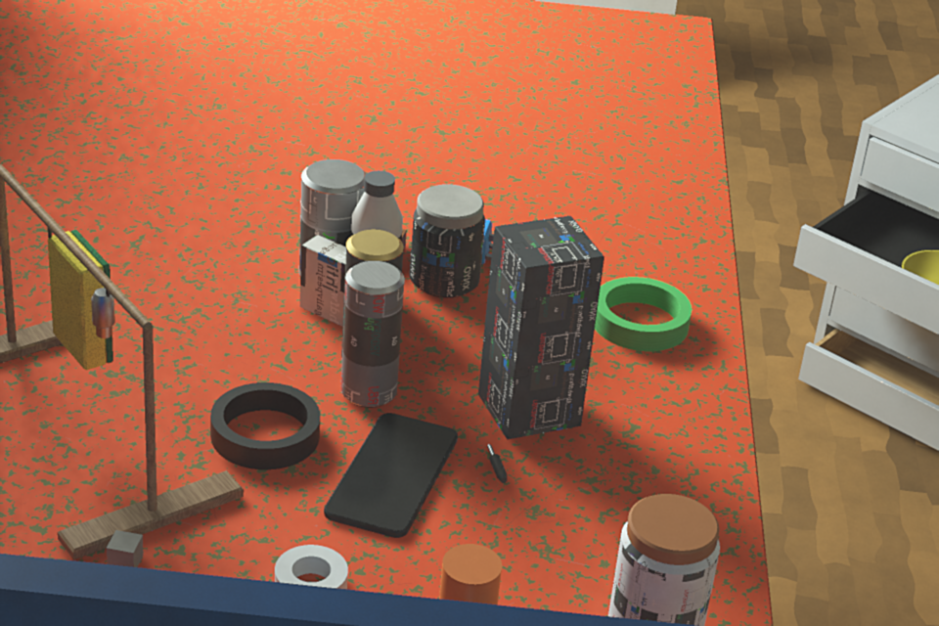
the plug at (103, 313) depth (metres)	1.50
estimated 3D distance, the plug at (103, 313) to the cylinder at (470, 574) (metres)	0.37
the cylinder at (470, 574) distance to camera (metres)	1.44
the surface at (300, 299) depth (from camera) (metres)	1.83
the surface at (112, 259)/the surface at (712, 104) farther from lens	surface at (712, 104)
